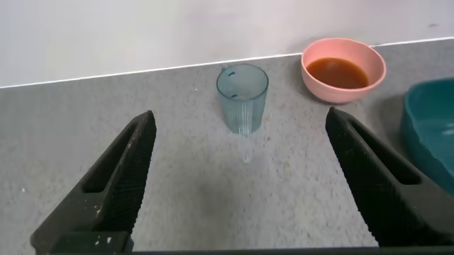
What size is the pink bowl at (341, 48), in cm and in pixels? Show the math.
True size ~ 14.3 cm
Edges: (301, 70), (385, 70)
Size in pixels = 385 - 301 = 84 px
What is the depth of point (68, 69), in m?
0.57
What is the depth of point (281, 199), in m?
0.36
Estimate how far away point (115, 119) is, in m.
0.49
